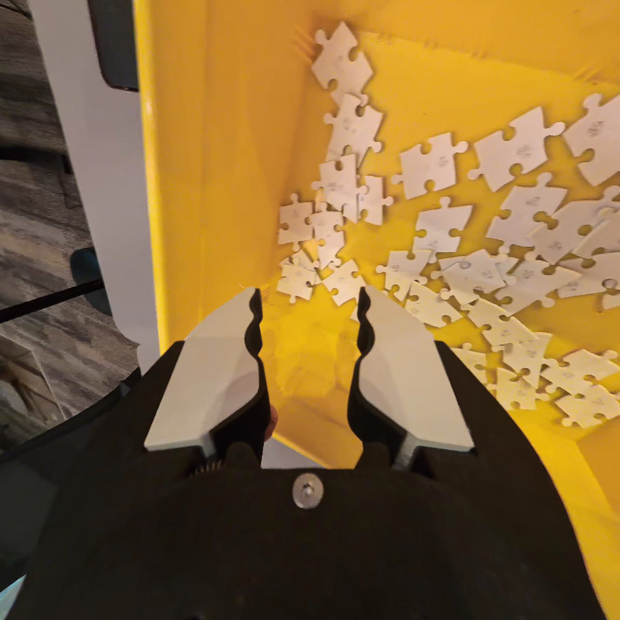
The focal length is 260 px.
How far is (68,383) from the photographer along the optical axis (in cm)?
227.9

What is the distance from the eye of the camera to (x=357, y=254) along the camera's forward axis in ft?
0.615

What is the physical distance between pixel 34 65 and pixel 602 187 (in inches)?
68.44

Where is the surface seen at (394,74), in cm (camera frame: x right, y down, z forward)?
(4.5, -12.5, 13.9)

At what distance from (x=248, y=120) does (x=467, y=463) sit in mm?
161

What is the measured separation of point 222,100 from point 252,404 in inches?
4.93

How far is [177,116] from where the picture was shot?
0.323ft

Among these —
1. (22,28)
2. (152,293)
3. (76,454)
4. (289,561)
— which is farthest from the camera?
(22,28)

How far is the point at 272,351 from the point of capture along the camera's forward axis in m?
0.193

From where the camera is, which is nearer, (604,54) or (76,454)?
(604,54)

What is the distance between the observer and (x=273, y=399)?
0.533 ft

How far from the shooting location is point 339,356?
0.202 meters

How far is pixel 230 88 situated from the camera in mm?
113

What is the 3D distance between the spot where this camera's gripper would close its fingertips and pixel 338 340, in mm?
85

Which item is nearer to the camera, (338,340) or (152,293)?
(338,340)

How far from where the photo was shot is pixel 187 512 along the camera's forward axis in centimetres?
4.6

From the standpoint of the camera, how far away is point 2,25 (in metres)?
0.984

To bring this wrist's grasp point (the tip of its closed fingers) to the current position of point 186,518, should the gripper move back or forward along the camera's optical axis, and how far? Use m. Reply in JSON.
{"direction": "back", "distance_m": 0.097}

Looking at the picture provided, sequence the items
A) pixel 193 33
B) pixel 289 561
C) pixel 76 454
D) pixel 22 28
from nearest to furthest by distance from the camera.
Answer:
pixel 289 561 → pixel 193 33 → pixel 76 454 → pixel 22 28

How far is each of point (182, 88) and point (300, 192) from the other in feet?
0.311

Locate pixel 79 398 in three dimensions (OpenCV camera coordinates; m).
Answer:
(-2.061, 0.794, 2.330)

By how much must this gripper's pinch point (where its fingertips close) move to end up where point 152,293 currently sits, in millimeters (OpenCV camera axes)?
(-176, -8, 149)

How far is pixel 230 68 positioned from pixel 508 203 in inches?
6.03

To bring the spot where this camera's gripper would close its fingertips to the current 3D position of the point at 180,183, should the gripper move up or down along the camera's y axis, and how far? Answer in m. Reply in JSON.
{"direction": "up", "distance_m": 0.044}

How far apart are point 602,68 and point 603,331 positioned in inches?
5.24

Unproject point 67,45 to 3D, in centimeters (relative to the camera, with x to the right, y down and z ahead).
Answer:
(-18.7, -20.4, 20.1)

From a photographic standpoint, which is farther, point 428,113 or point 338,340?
point 338,340
